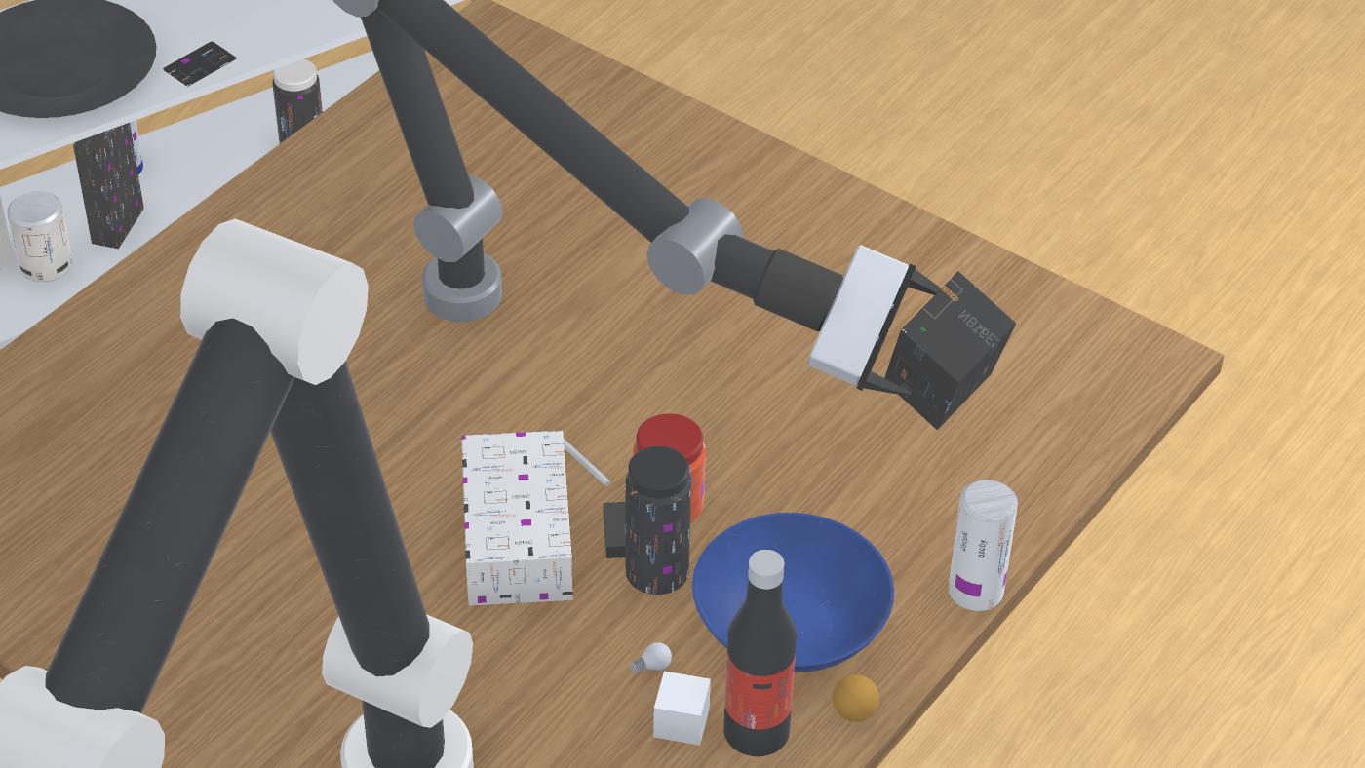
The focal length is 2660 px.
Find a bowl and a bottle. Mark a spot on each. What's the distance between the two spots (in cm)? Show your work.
Bowl: at (817, 584), depth ~ 253.3 cm
Bottle: at (760, 663), depth ~ 230.3 cm
Difference in the image plane ~ 7.9 cm
Depth difference = 253.3 - 230.3 = 23.0 cm
Total distance = sqrt(difference in the image plane**2 + depth difference**2) = sqrt(7.9**2 + 23.0**2) = 24.3 cm
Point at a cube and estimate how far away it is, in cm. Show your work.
Pixel: (682, 708)
Edges: (676, 740), (687, 675)
Apparent size = sqrt((687 - 676)**2 + (740 - 675)**2) = 66 px
Physical size ~ 5.9 cm
Depth = focal length * physical size / apparent size = 2660 * 5.9 / 66 = 237.8 cm
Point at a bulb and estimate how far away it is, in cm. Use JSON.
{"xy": [652, 658], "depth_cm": 244.8}
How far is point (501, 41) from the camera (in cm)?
313.1
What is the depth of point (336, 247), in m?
2.871
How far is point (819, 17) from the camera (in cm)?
419.0
